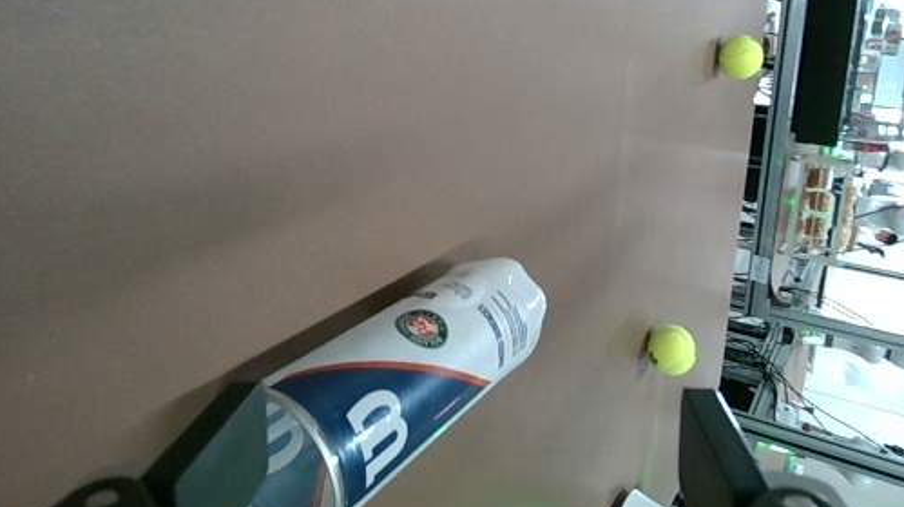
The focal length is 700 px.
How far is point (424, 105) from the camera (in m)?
0.43
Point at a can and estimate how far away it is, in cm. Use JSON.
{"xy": [357, 408], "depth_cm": 32.6}
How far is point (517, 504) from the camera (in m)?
0.65
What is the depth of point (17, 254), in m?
0.23
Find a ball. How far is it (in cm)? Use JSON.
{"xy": [671, 348], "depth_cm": 94.9}
